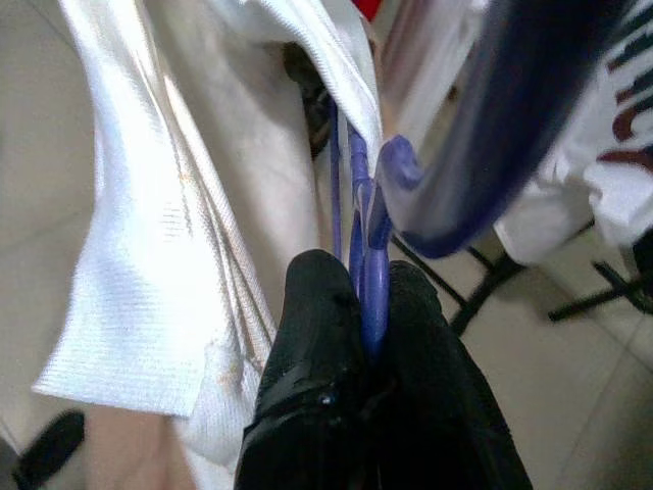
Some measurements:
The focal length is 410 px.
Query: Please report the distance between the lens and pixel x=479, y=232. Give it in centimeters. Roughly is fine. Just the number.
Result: 6
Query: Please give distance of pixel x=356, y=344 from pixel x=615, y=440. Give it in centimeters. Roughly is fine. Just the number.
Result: 108
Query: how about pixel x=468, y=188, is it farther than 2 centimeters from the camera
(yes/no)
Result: Yes.
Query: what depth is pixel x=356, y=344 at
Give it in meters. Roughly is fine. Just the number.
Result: 0.06
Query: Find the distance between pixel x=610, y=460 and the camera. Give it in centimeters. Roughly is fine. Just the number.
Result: 85
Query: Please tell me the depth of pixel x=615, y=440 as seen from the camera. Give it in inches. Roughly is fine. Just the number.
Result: 34
